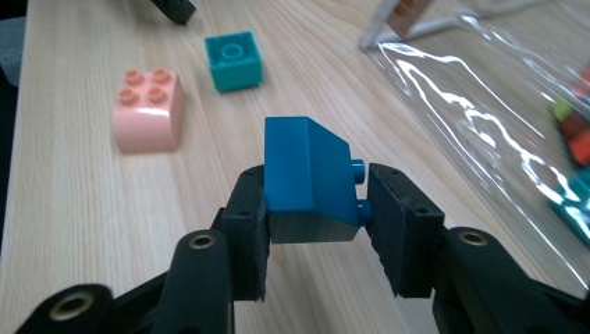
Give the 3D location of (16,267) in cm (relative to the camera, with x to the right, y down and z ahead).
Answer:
(-12.9, 4.7, 13.9)

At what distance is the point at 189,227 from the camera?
151mm

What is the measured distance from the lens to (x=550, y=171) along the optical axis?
0.171 m

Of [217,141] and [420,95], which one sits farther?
[420,95]

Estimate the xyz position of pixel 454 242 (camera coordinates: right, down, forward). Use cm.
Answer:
(3.5, 1.6, 6.5)

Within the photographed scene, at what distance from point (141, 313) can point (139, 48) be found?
22.1 cm

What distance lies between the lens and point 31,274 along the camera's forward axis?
13.8 cm

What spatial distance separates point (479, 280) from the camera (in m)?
0.055

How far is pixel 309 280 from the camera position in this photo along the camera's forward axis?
0.138 meters

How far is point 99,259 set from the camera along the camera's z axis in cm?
14.2

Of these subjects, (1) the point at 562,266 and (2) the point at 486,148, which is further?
(2) the point at 486,148

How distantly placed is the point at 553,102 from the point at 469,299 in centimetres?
21.4

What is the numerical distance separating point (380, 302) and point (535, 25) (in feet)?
0.868

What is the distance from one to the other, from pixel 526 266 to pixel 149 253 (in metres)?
0.179

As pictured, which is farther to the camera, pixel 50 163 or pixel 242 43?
pixel 242 43

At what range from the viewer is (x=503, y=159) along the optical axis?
17.6 centimetres

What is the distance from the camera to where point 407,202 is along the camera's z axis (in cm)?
7.5

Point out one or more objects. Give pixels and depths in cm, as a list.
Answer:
- blue sloped brick (306, 176): 8.5 cm
